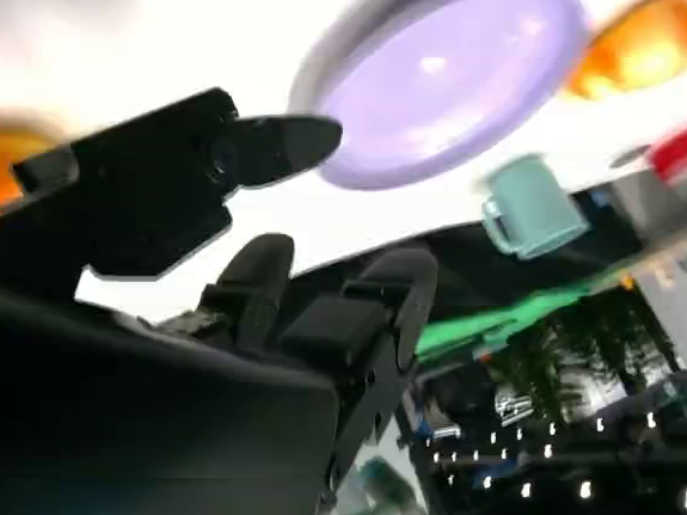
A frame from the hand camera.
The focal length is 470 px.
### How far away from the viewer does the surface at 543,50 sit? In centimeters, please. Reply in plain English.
Judging by eye, the surface at 543,50 is 32.8 cm from the camera.

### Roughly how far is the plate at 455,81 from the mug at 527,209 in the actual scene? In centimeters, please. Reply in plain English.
The distance of the plate at 455,81 from the mug at 527,209 is about 22.5 cm.

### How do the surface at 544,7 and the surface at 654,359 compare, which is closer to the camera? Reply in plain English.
The nearer to the camera, of the surface at 544,7 and the surface at 654,359, is the surface at 544,7.

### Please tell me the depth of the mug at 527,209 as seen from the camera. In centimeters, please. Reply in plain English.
In camera coordinates, the mug at 527,209 has a depth of 51.1 cm.

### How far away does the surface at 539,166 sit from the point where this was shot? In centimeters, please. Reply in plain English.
The depth of the surface at 539,166 is 52.4 cm.

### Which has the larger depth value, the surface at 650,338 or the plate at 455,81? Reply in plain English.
Comparing the plate at 455,81 and the surface at 650,338, the more distant object is the surface at 650,338.

